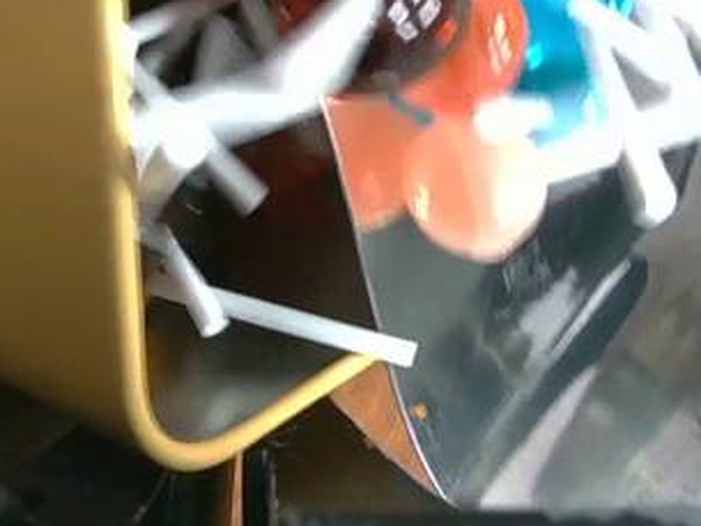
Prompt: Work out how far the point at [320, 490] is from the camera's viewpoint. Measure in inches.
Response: 3.0 in

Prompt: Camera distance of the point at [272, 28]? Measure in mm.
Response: 95 mm

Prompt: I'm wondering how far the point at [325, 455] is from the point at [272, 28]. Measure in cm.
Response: 4.5 cm

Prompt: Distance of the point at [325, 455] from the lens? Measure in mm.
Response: 86 mm

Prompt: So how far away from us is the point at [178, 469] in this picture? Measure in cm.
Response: 8.4 cm

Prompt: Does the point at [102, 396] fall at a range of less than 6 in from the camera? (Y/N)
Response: Y

